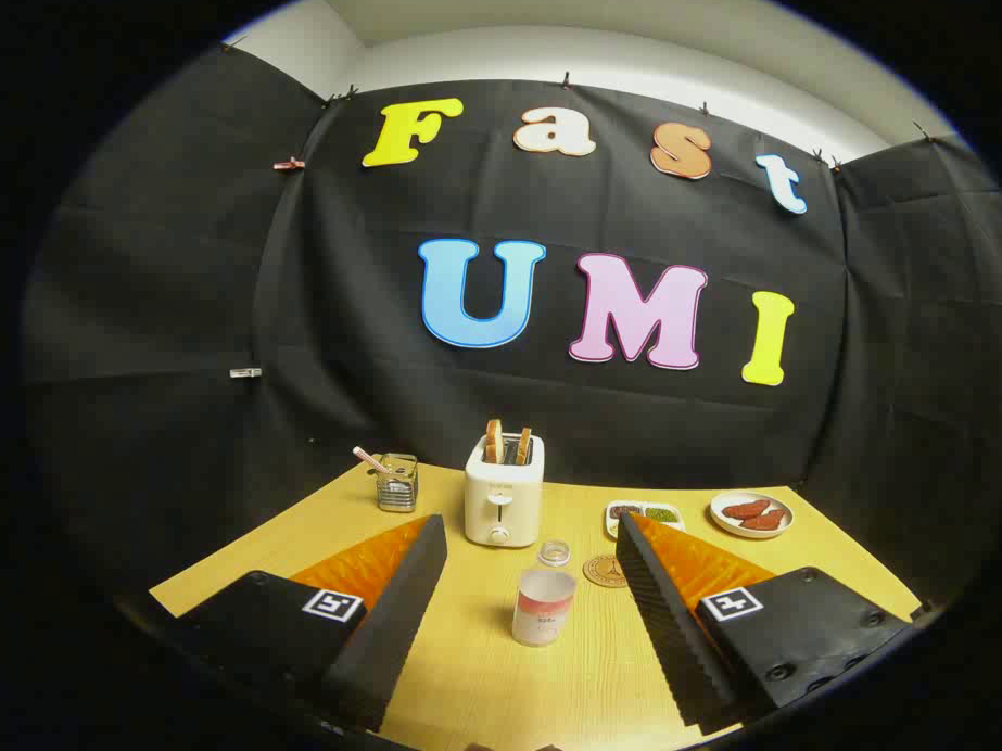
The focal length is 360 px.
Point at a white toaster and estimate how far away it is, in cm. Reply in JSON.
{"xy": [504, 491], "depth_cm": 49.9}
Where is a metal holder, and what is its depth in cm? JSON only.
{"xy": [398, 481], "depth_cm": 58.2}
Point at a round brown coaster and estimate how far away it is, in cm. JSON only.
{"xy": [606, 570], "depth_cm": 47.6}
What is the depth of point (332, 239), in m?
0.77
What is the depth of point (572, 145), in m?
0.79
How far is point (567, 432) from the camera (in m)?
0.88
